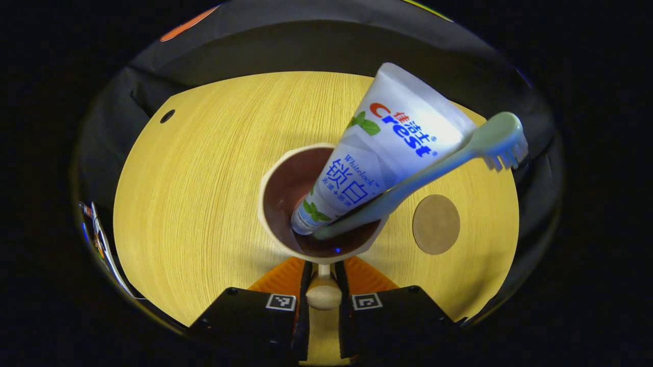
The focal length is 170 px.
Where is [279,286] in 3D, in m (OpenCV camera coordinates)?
(-0.027, 0.067, 0.078)

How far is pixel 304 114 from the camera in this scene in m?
0.249

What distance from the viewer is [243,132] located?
0.232 meters

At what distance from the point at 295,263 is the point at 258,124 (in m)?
0.240

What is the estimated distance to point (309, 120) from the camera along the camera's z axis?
0.247 m

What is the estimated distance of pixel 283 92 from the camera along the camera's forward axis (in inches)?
10.14

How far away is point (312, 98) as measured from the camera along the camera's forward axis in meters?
0.261

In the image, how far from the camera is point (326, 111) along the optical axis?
0.255 m

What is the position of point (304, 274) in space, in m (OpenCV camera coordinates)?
(-0.014, 0.066, 0.094)

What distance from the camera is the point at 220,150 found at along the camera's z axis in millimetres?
219

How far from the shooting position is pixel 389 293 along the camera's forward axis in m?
0.062

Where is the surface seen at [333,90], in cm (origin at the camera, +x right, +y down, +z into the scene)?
(1.7, -21.7, 27.0)

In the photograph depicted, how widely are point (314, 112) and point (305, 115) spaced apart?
0.016 m

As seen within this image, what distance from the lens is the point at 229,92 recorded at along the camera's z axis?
24.6cm
